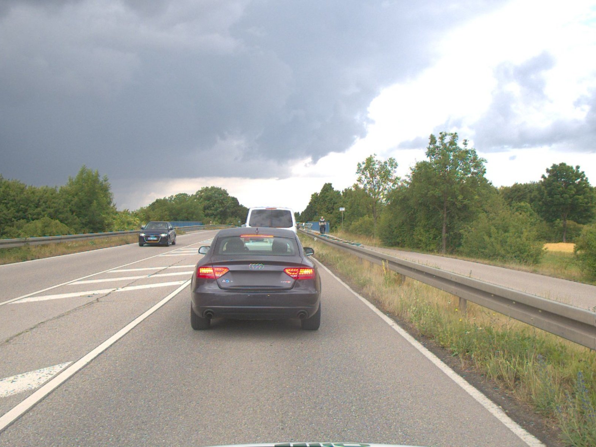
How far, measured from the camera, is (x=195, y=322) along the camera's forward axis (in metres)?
8.07

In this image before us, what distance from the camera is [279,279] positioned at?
7650mm

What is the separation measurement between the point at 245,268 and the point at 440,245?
26.0 metres

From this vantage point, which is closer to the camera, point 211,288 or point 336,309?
point 211,288

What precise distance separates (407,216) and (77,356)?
30156 mm

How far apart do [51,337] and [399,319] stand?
16.6 ft

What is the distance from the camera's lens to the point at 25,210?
4028cm

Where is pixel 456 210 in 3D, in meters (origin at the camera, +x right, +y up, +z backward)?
(8.19, 0.63, -31.09)

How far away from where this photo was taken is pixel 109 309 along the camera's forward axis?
33.5 ft

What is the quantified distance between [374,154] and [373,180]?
9.72 feet

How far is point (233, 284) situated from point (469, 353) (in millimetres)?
2926

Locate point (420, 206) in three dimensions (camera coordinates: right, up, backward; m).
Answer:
(6.70, 0.88, -33.00)

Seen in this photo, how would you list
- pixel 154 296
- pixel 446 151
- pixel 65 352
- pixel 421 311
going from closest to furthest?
pixel 65 352 → pixel 421 311 → pixel 154 296 → pixel 446 151

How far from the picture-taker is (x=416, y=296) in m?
9.44

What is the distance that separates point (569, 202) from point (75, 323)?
233 feet

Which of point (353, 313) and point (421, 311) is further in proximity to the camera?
point (353, 313)

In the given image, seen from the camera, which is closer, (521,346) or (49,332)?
(521,346)

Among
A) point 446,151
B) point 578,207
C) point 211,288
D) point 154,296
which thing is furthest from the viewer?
point 578,207

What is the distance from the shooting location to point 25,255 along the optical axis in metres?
21.9

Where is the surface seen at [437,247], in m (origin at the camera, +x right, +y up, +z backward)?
(7.45, -1.23, -32.22)

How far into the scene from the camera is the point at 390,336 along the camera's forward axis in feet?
26.4

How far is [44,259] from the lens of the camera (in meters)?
22.9

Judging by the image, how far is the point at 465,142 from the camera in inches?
1233
